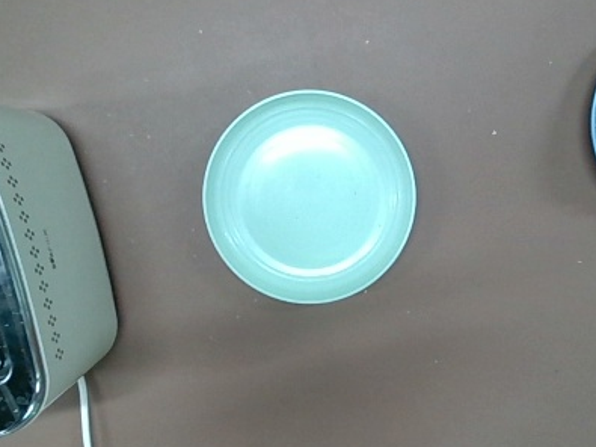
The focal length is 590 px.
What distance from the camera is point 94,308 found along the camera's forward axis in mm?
520

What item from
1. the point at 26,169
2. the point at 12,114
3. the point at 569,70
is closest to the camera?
the point at 26,169

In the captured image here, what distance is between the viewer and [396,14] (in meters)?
0.551

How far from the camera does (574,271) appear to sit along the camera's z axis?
57.0cm

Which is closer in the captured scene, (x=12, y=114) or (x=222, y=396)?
(x=12, y=114)

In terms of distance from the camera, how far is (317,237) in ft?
1.863

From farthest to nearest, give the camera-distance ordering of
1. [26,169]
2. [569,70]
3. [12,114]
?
[569,70] > [12,114] > [26,169]

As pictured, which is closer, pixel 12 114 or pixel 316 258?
pixel 12 114

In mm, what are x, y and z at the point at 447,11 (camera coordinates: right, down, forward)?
(139, -197, 550)

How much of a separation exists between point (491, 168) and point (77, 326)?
0.401 meters

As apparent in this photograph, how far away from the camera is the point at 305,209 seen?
566 mm

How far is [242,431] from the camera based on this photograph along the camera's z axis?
59.6 cm

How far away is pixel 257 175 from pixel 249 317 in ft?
0.464

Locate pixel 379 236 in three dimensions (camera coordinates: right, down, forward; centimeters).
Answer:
(7.8, 1.3, 56.1)

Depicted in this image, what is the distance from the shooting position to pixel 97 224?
0.577 m

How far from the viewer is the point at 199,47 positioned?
55.9 centimetres

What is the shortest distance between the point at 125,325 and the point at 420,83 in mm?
373

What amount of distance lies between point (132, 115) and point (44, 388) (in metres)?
0.268

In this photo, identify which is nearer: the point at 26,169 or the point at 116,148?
the point at 26,169

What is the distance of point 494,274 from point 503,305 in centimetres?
3.4

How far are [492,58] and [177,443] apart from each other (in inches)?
19.49

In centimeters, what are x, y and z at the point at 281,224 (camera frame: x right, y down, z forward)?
(-1.6, 0.1, 56.8)

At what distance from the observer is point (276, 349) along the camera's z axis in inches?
23.08
